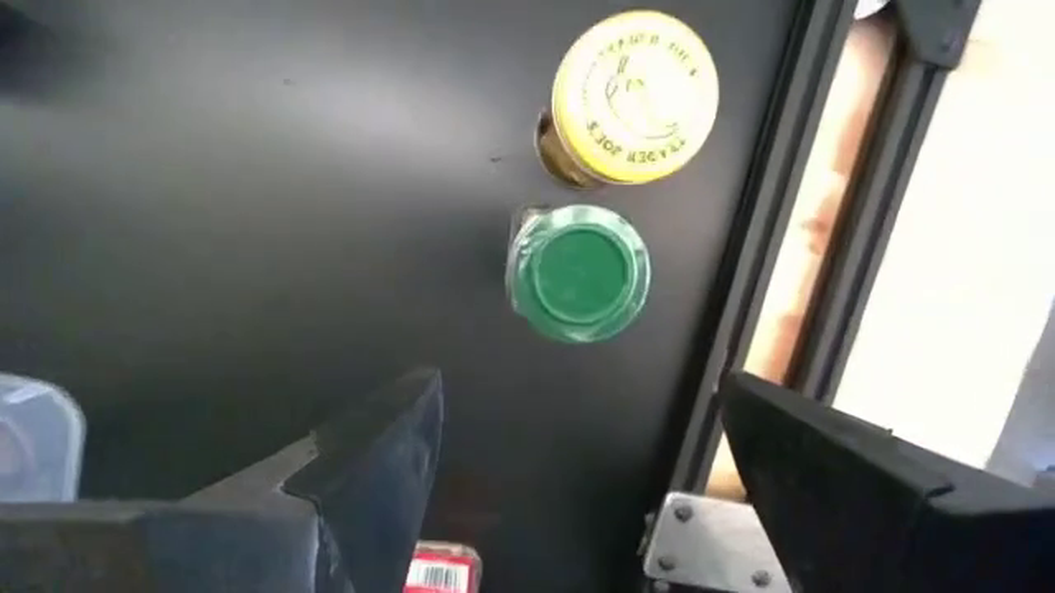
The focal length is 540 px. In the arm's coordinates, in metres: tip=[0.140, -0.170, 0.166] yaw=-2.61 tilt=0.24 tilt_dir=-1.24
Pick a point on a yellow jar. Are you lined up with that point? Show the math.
Yellow jar: at (632, 99)
Where the gripper would land: (556, 329)
Offset right in the image ≈ 0.023 m
Offset up in the image ≈ 0.074 m
Image right, in the arm's axes = (cos(yaw), sin(yaw)) = (cos(-2.61), sin(-2.61)) = (-0.862, -0.507)
Image up, in the arm's axes = (-sin(yaw), cos(yaw)) = (0.507, -0.862)
Move = offset right · image right + offset up · image up = 0.023 · (-0.862, -0.507) + 0.074 · (0.507, -0.862) = (0.018, -0.075) m
Goal = tip + move = (0.140, -0.170) + (0.018, -0.075) = (0.158, -0.245) m
Distance to move = √(0.018² + (-0.075)²) = 0.077 m
Lined up (within 0.02 m)? 0.077 ≥ 0.02, so no
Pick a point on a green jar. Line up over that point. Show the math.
Green jar: at (576, 275)
Where the gripper would land: (556, 329)
Offset right in the image ≈ 0.006 m
Offset up in the image ≈ 0.018 m
Image right, in the arm's axes = (cos(yaw), sin(yaw)) = (cos(-2.61), sin(-2.61)) = (-0.862, -0.507)
Image up, in the arm's axes = (-sin(yaw), cos(yaw)) = (0.507, -0.862)
Move = offset right · image right + offset up · image up = 0.006 · (-0.862, -0.507) + 0.018 · (0.507, -0.862) = (0.004, -0.019) m
Goal = tip + move = (0.140, -0.170) + (0.004, -0.019) = (0.144, -0.189) m
Distance to move = √(0.004² + (-0.019)²) = 0.019 m
Lined up to begin with (within 0.02 m)? 0.019 < 0.02, so yes
